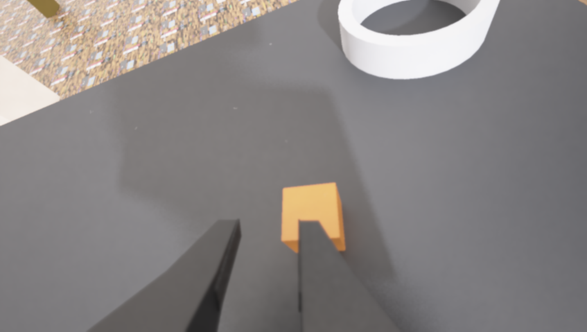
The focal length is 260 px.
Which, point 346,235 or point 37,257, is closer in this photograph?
point 346,235

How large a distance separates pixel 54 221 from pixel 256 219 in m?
0.155

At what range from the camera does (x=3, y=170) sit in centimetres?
23.3

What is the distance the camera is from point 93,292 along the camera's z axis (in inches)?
5.84

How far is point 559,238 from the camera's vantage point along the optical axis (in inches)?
4.12

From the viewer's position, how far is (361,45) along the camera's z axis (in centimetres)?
16.2

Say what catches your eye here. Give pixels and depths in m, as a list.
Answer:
- cube (312, 208): 0.112 m

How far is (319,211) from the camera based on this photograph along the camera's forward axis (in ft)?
0.365

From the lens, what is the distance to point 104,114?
0.772ft

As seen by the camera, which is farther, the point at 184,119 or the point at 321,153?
the point at 184,119

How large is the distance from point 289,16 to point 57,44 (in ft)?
8.487

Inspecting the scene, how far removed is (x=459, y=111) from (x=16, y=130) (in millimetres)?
388

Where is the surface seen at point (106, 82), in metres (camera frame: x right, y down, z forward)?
(-0.188, -0.083, 0.262)

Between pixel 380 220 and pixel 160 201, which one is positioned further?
pixel 160 201

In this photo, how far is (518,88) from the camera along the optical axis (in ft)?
0.463

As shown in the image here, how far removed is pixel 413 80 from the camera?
0.534ft

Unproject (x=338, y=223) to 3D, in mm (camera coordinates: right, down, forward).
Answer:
(18, 24, 106)

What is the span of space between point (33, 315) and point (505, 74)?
30.5 cm
